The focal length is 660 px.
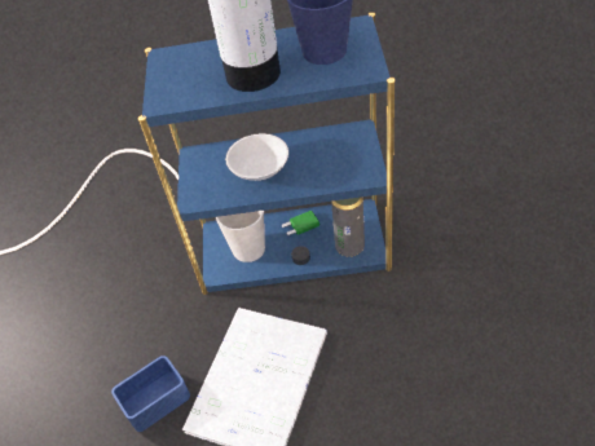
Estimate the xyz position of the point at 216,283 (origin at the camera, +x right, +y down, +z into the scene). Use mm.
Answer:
(-145, 109, 1179)

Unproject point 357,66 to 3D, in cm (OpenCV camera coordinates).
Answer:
(8.0, -21.0, 90.3)

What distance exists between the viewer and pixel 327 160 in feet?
3.521

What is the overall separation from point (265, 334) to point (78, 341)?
0.339m

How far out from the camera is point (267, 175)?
1025mm

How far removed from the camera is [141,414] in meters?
0.993

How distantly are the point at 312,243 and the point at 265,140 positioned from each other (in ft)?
0.756

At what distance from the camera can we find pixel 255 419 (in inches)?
39.60

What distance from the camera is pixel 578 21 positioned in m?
1.598

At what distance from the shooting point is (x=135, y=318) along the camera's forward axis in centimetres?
116.7

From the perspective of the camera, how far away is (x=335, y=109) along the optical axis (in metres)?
1.486

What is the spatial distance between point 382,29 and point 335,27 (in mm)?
846

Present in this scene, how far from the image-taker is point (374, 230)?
1.223 m

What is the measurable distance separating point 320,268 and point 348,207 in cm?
14.5

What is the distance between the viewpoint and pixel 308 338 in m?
1.092

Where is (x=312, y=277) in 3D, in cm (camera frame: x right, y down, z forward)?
(2.7, 9.7, 118.3)
